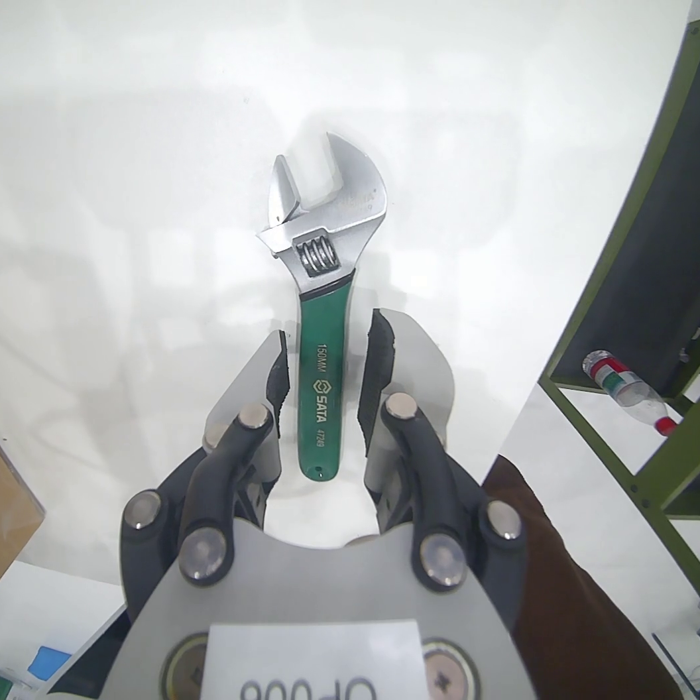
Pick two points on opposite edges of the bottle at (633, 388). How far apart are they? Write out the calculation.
Actual span ≈ 6.6 cm
Edges: (618, 405), (642, 379)
Span in the image = sqrt((642 - 618)^2 + (405 - 379)^2) = 35 px
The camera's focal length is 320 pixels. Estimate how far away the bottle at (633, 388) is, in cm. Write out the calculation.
Distance = focal length * actual span / span in the image = 320 * 6.6 / 35 = 60.3 cm
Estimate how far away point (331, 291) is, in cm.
11.1
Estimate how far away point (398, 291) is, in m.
0.12
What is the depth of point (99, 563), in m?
0.26
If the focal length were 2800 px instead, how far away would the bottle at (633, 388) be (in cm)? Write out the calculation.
Distance = focal length * actual span / span in the image = 2800 * 6.6 / 35 = 528.0 cm
